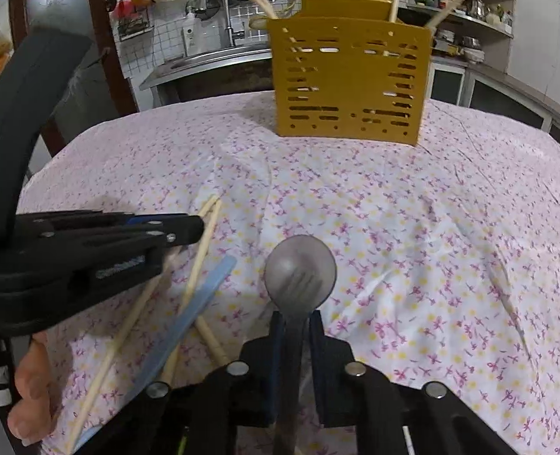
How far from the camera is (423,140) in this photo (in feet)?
0.83

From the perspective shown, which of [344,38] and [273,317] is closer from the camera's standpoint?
[273,317]

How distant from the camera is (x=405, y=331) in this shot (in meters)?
0.12

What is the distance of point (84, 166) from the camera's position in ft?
1.02

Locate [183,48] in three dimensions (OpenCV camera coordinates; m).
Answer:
(-0.515, -0.949, 1.091)

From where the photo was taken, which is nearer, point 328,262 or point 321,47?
point 328,262

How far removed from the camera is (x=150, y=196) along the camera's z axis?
0.22 metres

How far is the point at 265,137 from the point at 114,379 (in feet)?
0.83

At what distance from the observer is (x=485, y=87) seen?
0.92 m

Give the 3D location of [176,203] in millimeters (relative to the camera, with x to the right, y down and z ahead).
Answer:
(-86, -21, 208)

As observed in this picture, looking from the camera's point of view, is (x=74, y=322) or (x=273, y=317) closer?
(x=273, y=317)

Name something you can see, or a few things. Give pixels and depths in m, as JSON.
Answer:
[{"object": "metal spoon", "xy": [301, 275], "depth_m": 0.124}, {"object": "flowered tablecloth", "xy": [423, 247], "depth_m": 0.152}, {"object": "light blue handle", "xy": [204, 298], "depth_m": 0.139}]

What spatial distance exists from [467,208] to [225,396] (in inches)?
8.23

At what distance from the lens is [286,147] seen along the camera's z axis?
25.3cm

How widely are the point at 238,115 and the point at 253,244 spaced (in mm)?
231

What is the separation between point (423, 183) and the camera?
0.20 meters

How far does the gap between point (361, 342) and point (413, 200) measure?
0.397 ft

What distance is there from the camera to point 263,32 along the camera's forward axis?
3.704ft
